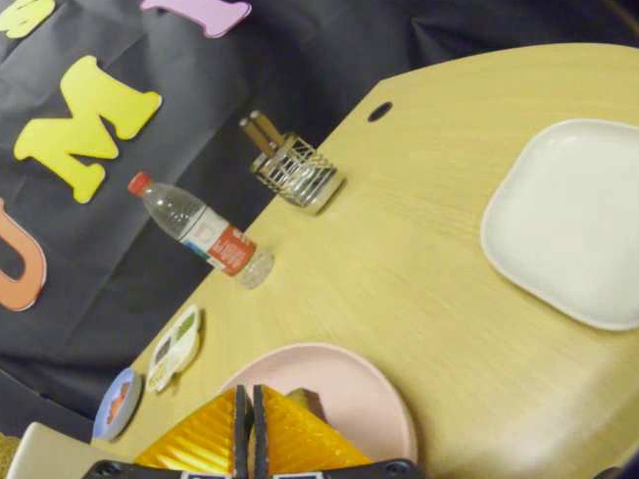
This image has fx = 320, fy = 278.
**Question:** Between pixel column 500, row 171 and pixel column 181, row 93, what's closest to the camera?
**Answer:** Pixel column 500, row 171.

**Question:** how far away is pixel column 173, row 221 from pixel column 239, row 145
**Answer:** Approx. 44.4 cm.

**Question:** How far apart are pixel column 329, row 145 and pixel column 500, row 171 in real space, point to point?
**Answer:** Approx. 45.5 cm.

